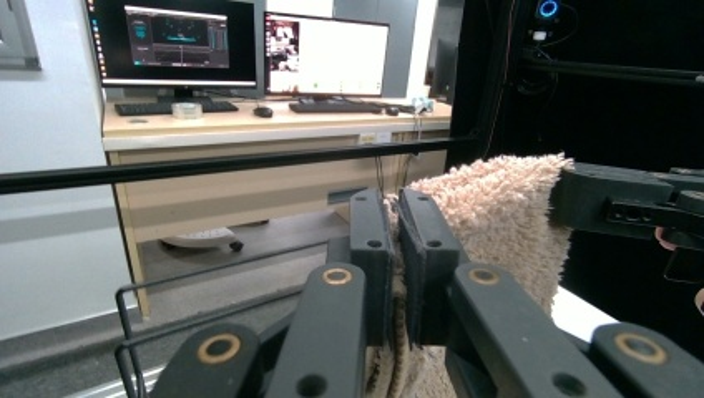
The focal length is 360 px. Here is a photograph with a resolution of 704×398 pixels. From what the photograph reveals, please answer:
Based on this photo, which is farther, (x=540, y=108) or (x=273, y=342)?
(x=540, y=108)

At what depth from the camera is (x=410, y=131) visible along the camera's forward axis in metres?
1.71

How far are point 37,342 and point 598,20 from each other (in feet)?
7.14

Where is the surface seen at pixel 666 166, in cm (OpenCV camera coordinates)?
(100.3, -10.5, 114.1)

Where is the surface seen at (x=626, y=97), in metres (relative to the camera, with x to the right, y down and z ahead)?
(0.913, -0.342, 1.190)

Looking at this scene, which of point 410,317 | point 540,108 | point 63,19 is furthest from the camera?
point 540,108

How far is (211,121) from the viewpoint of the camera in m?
1.31

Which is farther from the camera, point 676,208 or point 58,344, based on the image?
point 58,344

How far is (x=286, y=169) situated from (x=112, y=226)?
0.64 meters

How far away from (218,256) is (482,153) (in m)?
1.34

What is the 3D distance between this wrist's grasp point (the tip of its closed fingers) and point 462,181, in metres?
0.07

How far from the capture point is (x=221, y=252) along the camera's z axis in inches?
72.10

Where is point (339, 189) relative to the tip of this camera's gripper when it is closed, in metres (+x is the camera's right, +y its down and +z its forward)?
(-0.069, -0.051, 1.545)

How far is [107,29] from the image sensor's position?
1.32m

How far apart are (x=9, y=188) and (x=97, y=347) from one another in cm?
72.2

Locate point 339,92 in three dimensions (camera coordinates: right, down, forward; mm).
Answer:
(-66, -541, 1813)

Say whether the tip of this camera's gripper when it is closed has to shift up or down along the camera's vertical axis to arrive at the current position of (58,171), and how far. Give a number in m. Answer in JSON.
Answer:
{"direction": "up", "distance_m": 0.072}

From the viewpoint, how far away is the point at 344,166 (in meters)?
1.62

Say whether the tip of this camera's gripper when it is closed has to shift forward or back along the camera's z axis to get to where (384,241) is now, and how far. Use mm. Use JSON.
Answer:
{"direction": "back", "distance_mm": 33}

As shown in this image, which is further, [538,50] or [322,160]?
[538,50]

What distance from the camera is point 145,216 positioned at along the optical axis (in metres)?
1.27

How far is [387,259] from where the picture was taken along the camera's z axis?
7.8 cm

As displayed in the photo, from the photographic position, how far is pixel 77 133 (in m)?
1.05

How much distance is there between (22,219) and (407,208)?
54.72 inches

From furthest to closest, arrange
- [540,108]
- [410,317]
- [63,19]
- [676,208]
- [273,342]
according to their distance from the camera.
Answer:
[540,108], [63,19], [676,208], [410,317], [273,342]

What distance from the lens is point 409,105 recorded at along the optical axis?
193.3 cm

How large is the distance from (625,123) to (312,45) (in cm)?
127.4
